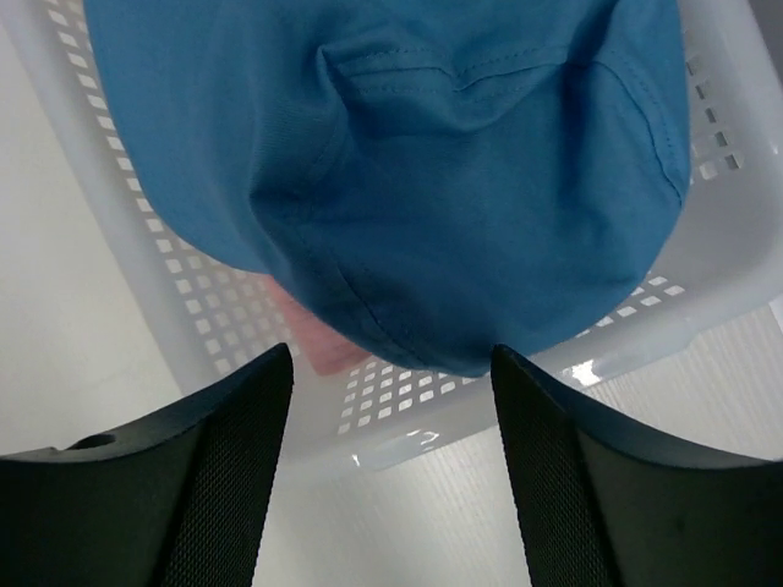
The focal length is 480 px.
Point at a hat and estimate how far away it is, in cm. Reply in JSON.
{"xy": [455, 176], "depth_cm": 16.9}
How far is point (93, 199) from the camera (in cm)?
21.2
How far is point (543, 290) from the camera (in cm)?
17.0
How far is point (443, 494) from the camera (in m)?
0.314
